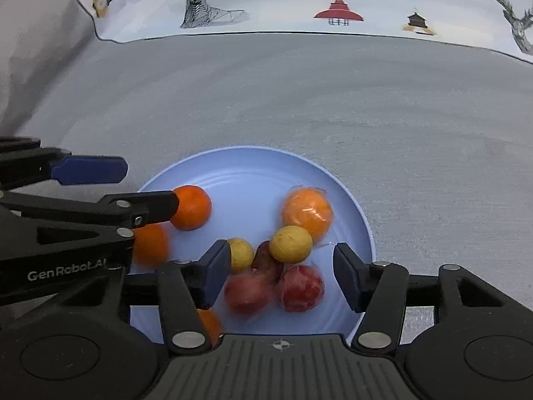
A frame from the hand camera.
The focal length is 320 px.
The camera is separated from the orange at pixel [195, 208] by 23.5 cm.
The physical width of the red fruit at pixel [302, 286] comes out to 3.0 cm.
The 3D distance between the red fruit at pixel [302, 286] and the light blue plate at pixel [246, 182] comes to 11.2 cm.
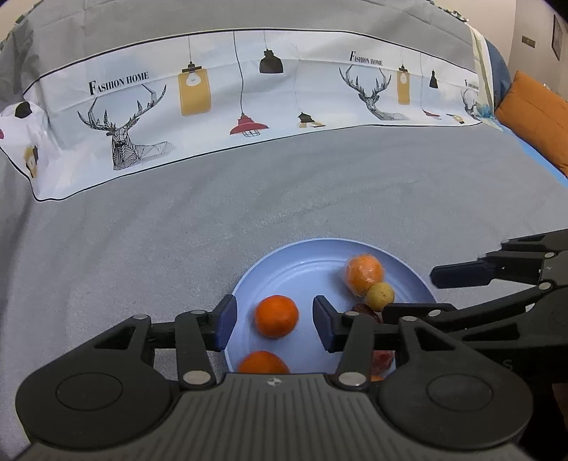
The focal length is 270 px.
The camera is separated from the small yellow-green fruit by 21.2 cm.
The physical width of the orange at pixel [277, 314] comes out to 3.7 cm.
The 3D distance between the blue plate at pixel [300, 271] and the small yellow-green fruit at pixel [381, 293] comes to 8.5 cm.
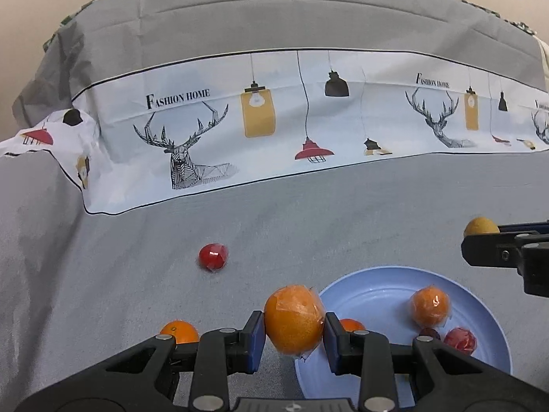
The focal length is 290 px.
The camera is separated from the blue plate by 29.0 cm.
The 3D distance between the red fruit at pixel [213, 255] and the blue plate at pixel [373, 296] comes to 17.9 cm.
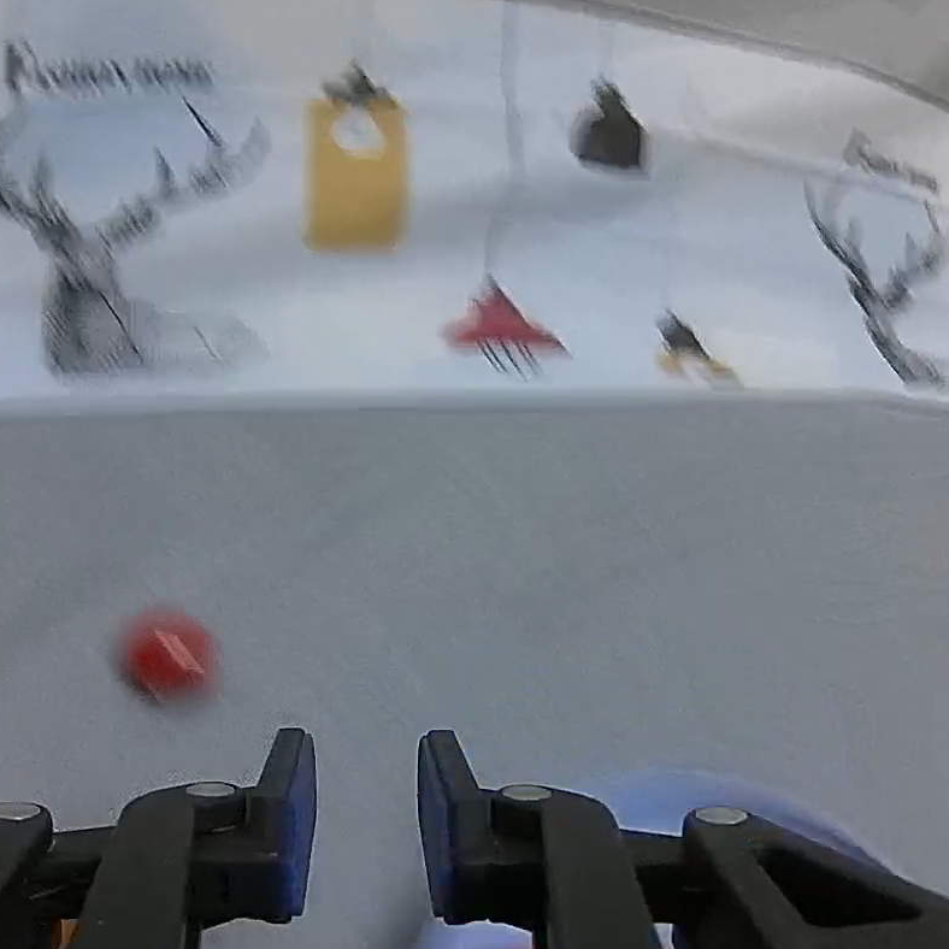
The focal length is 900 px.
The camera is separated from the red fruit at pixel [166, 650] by 31.1 cm.
